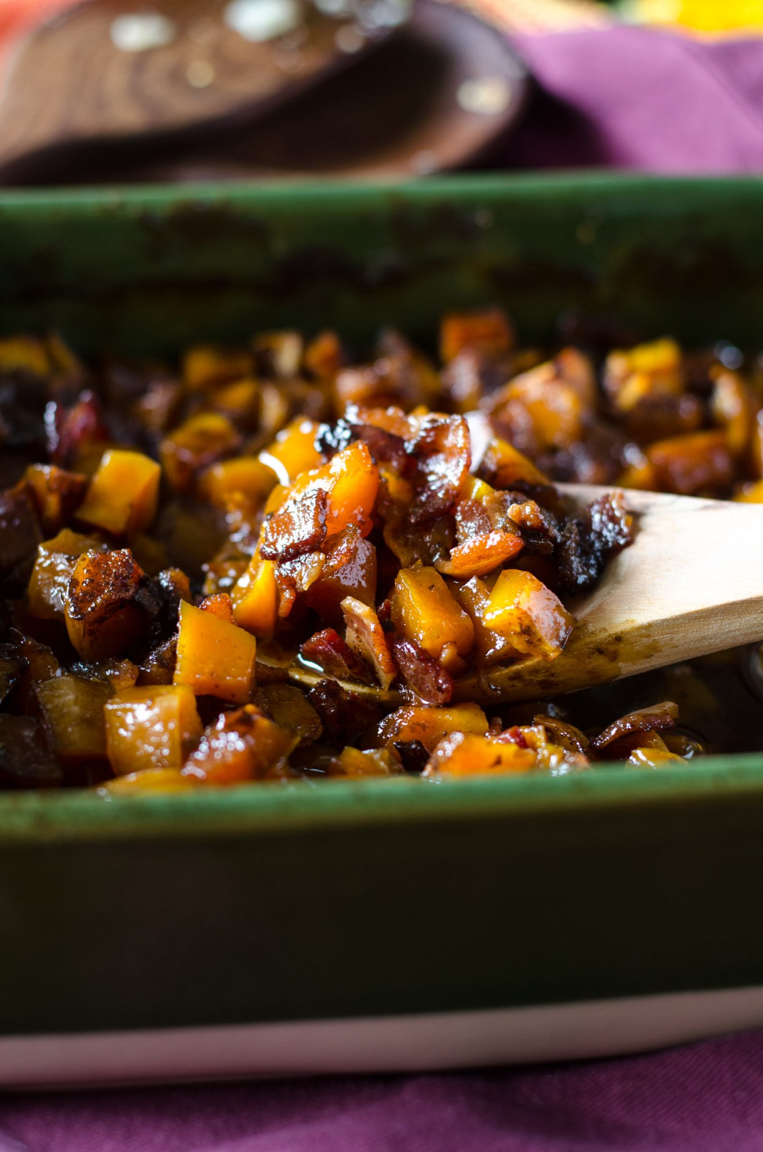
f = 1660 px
1. How wide does the hand have to open to take the diced butternut squash cube at x=105, y=605?
1.3 centimeters
2. How much length does the orange squash cube at x=430, y=724 have?
1.8 centimeters
3. Report the depth value at the orange squash cube at x=430, y=724.
26.9 centimeters
